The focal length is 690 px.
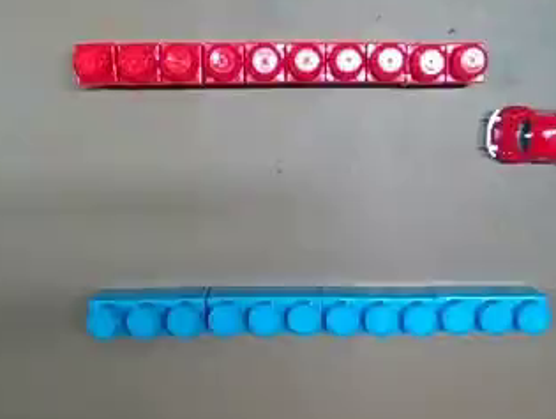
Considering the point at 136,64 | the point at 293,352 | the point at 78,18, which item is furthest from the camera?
the point at 293,352

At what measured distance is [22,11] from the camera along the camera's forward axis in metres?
0.56

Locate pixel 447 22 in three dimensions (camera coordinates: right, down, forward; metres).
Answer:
(0.139, -0.153, 0.560)

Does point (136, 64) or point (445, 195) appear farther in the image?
point (445, 195)

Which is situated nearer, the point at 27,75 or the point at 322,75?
the point at 322,75

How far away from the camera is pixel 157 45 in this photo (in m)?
0.52

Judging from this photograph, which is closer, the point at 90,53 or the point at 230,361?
the point at 90,53

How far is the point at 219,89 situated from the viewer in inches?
22.36

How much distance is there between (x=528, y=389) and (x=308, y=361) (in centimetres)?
20.4

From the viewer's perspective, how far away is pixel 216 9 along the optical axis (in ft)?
1.84

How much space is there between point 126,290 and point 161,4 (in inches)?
9.30

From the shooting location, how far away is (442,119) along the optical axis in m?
0.57

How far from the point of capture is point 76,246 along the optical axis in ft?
1.92

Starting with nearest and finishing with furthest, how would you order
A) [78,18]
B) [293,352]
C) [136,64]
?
[136,64]
[78,18]
[293,352]

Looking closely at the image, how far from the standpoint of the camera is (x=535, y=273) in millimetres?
587

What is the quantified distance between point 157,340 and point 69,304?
0.265ft

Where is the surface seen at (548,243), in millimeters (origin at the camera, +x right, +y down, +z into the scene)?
(236, 29, 583)

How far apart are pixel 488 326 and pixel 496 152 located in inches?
5.67

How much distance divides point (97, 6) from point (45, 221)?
7.12 inches

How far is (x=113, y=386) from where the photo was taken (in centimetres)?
60.2

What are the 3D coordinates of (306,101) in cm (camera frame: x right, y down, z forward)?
(2.4, -8.8, 56.9)

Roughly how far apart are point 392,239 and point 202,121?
189 mm

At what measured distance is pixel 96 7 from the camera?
560 millimetres
